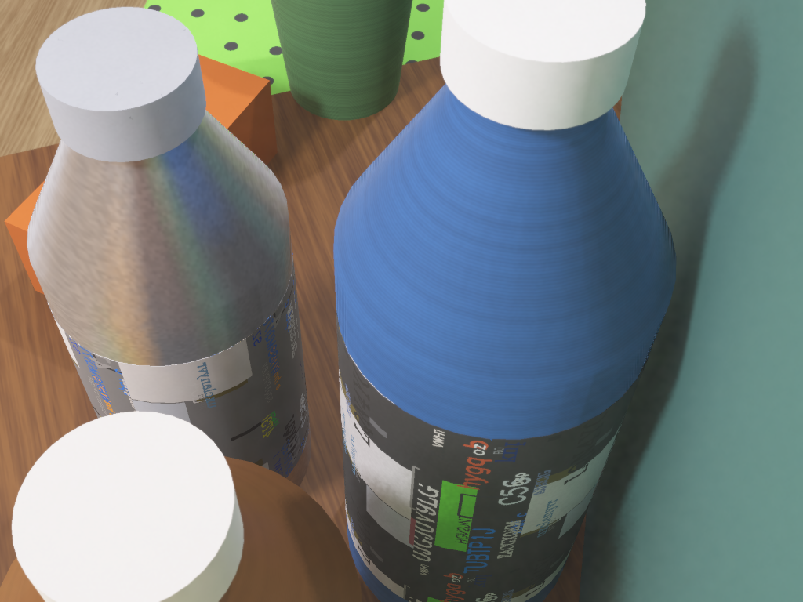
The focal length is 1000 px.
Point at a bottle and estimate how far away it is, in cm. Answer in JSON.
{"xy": [496, 305], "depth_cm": 16.9}
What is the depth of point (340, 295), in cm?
19.2
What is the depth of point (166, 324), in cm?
21.0
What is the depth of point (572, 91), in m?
0.146
